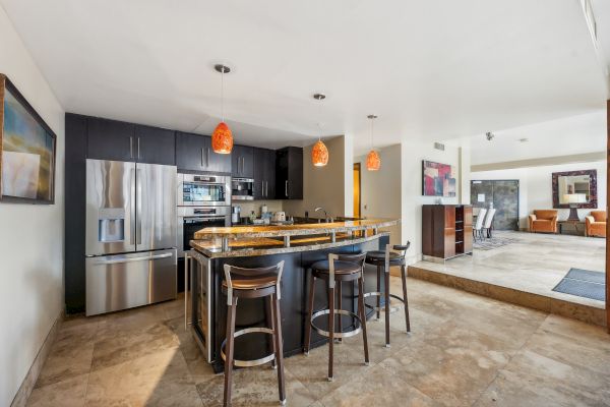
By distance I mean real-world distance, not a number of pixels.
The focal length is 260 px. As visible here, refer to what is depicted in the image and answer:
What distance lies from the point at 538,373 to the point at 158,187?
442 cm

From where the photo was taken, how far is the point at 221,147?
2400 mm

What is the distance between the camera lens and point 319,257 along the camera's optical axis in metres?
2.47

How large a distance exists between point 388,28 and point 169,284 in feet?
12.7

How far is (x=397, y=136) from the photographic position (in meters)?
4.67

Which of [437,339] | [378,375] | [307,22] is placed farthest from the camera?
[437,339]

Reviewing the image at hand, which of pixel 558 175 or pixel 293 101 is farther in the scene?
pixel 558 175

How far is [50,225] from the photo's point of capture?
2611mm

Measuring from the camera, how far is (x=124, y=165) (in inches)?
132

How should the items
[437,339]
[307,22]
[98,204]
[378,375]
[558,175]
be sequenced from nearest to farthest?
[307,22], [378,375], [437,339], [98,204], [558,175]

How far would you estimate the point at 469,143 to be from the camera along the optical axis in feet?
20.2

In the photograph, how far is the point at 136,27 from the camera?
1.73m

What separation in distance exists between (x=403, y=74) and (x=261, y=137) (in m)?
2.69

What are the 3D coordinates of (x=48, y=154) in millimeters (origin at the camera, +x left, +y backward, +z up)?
(2269, -2342, 436)

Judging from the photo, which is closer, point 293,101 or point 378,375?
point 378,375

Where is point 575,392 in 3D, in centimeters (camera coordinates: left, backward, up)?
(-195, -191, -136)

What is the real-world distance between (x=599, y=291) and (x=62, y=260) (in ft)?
22.0

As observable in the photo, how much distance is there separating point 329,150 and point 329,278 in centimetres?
310

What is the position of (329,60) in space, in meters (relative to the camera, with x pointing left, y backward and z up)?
(-0.20, -2.16, 1.16)

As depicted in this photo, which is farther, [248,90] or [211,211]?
[211,211]

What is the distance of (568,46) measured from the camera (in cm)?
197

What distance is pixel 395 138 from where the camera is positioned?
4.81m

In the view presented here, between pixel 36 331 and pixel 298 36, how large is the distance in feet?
10.1
